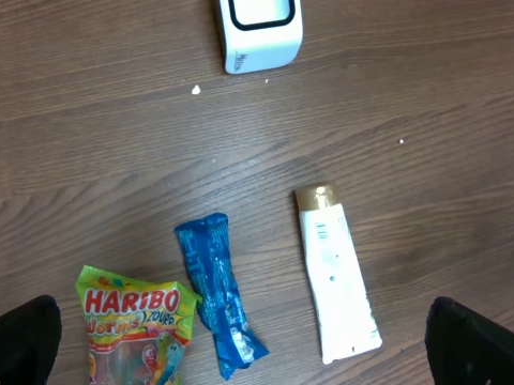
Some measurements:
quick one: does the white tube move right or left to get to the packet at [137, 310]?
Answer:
left
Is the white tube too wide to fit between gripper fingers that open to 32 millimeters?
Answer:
yes
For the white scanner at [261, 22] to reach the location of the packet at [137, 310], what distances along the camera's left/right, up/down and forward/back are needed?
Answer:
left by 131 millimeters, down by 307 millimeters, back by 11 millimeters
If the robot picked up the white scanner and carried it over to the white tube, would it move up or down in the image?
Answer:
down
